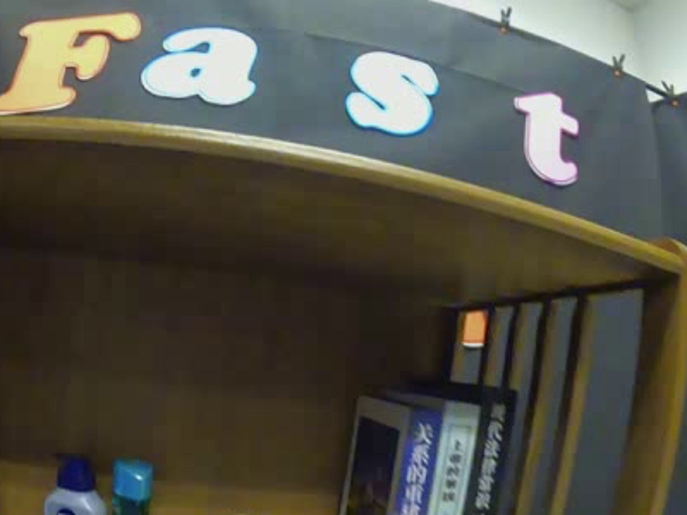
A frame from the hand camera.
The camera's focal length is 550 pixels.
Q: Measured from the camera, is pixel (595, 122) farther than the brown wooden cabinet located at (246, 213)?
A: yes
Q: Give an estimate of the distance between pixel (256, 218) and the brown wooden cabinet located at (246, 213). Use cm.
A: approximately 1.2 centimetres
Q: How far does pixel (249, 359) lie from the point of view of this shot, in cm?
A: approximately 57.2 centimetres
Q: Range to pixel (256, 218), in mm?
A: approximately 396 millimetres
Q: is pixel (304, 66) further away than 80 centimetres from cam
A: yes
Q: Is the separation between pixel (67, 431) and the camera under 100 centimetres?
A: yes
